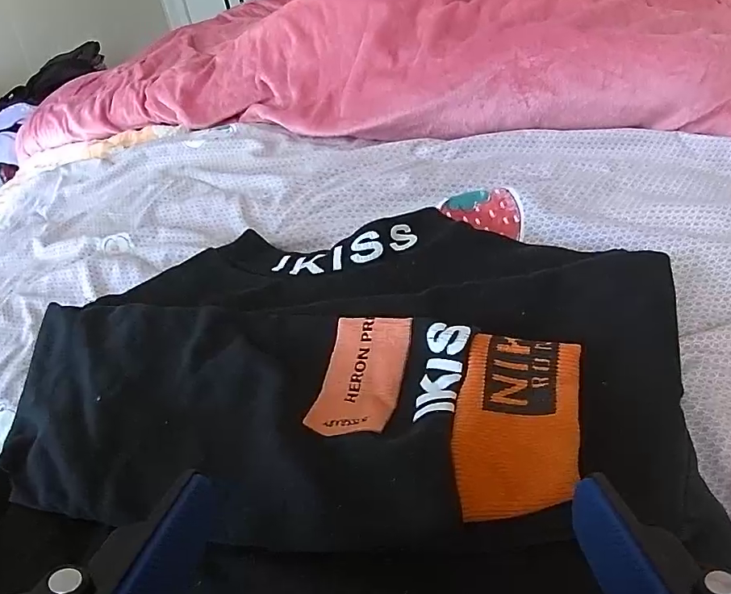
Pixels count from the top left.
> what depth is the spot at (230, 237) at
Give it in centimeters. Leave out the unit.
38.5
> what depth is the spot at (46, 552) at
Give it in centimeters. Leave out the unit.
18.8
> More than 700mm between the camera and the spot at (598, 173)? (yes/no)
No
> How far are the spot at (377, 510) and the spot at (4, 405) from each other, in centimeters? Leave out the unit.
29.9
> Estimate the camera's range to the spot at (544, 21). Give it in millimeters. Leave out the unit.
374
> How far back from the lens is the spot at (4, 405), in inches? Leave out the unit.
11.5
